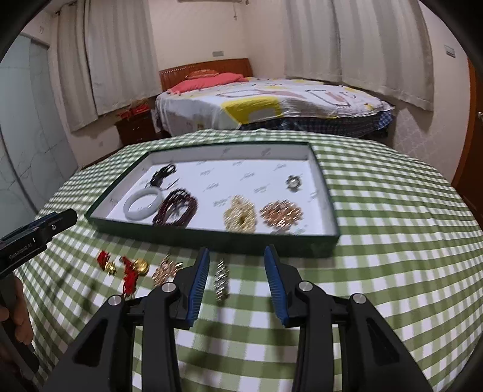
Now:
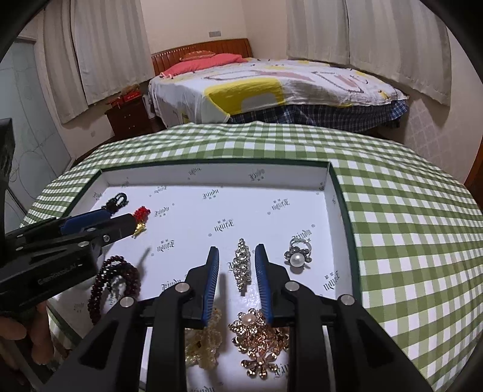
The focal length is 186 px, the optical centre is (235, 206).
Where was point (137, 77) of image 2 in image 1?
[145, 91]
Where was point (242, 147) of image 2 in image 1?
[254, 140]
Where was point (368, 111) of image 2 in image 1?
[355, 122]
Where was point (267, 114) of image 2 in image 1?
[268, 125]
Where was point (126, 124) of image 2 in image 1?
[135, 136]
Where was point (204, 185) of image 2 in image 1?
[231, 159]
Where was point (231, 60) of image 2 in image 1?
[233, 80]
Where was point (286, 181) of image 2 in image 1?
[283, 155]
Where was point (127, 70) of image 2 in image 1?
[136, 85]
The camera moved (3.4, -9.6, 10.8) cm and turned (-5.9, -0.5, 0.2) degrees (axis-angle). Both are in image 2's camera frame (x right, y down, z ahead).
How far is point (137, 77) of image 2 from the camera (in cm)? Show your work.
In image 1: (145, 91)
Lens distortion: too large to triangulate
Estimated depth ≈ 156.8 cm
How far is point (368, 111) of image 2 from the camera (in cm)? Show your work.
In image 1: (355, 122)
Lens distortion: too large to triangulate
Estimated depth ≈ 62.7 cm
